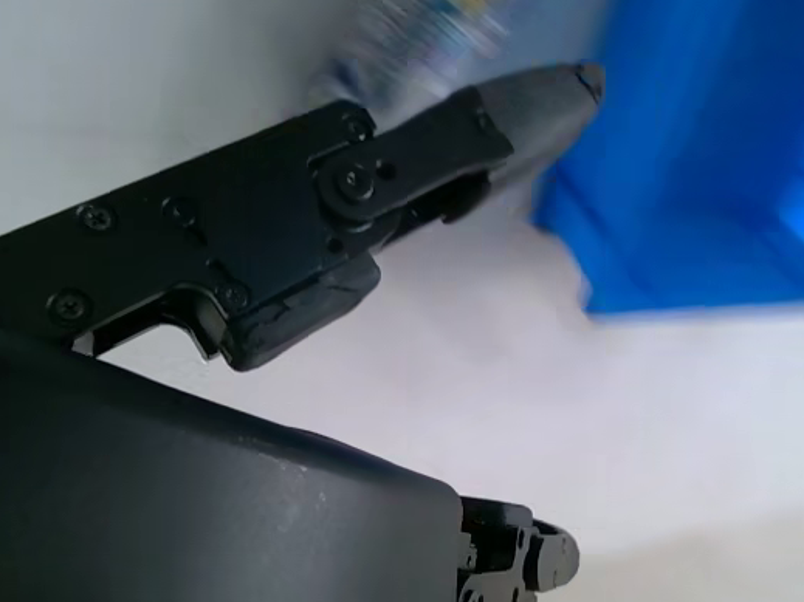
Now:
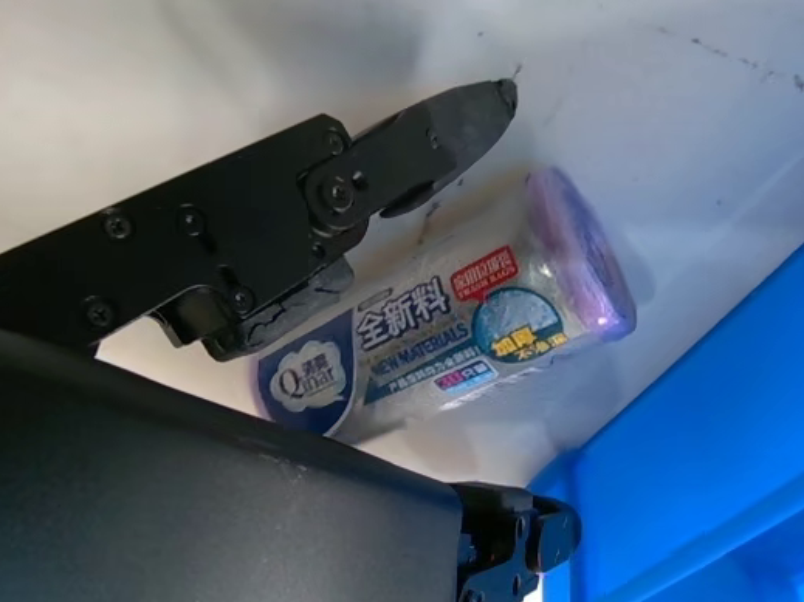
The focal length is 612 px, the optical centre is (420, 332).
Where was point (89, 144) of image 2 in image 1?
[75, 17]
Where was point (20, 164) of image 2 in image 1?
[26, 61]
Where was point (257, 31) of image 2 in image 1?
out of view
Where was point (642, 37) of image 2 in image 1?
out of view
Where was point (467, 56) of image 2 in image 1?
out of view
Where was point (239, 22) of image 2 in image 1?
out of view
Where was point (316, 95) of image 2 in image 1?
out of view
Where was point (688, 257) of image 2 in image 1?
out of view
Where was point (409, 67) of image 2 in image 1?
out of view
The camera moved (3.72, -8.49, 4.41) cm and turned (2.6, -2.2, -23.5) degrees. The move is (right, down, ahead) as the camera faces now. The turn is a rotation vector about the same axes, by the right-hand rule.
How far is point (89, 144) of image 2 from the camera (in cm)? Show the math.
Same point in image 1: (75, 17)
Lens distortion: small
Without the rotation = (75, 17) rotated by (-2.6, 2.2, 23.5) degrees = (254, -46)
Shift in y = -46 - 144 = -190 px
Pixels from centre = -46 - 332 = -378 px
Depth = (focal length · move down - pixels from centre · move ahead) / shift = (612 · (-8.49) - (-378) · 4.41) / (-190) = (-5195.88 - (-1666.98)) / (-190) = -3528.9 / (-190) = 18.6 cm
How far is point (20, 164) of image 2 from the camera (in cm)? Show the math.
Same point in image 1: (26, 61)
Lens distortion: small
Without the rotation = (26, 61) rotated by (-2.6, 2.2, 23.5) degrees = (194, -25)
Shift in y = -25 - 164 = -189 px
Pixels from centre = -25 - 332 = -357 px
Depth = (focal length · move down - pixels from centre · move ahead) / shift = (612 · (-8.49) - (-357) · 4.41) / (-189) = (-5195.88 - (-1574.37)) / (-189) = -3621.51 / (-189) = 19.2 cm
